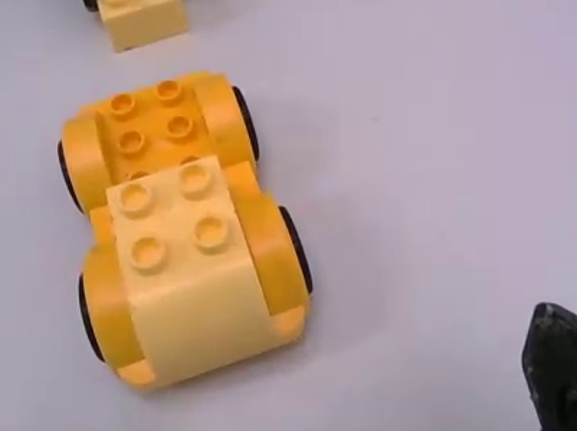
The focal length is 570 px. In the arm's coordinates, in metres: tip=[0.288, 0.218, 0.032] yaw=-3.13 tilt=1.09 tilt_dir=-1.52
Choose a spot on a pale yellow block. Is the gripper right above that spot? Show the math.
Pale yellow block: pixel (196, 277)
Going straight down, the gripper lands at: (273, 416)
Error right in the image ≈ -0.016 m
Error up in the image ≈ 0.024 m
Image right, in the arm's axes = (cos(yaw), sin(yaw)) = (cos(-3.13), sin(-3.13)) = (-1.000, -0.012)
Image up, in the arm's axes = (-sin(yaw), cos(yaw)) = (0.012, -1.000)
Move = error right * image right + error up * image up = -0.016 * (-1.000, -0.012) + 0.024 * (0.012, -1.000) = (0.016, -0.024) m
New position = tip + move = (0.288, 0.218) + (0.016, -0.024) = (0.304, 0.194) m
Distance to move = sqrt(0.016^2 + (-0.024)^2) = 0.029 m
Lined up (within 0.02 m)? 0.029 >= 0.02, so no
